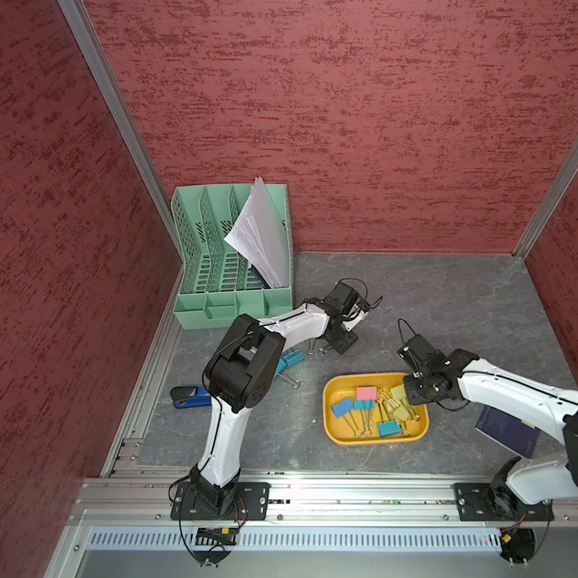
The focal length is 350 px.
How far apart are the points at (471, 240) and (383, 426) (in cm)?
72.6
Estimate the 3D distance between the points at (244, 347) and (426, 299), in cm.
68.5
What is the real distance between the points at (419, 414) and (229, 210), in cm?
75.1
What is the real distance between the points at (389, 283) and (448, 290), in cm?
19.1
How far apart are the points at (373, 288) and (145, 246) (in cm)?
69.8
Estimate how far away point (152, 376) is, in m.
0.96
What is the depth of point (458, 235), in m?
1.21
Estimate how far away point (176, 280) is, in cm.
121.0
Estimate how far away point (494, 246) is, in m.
1.26
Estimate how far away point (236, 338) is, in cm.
56.6
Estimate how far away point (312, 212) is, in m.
1.13
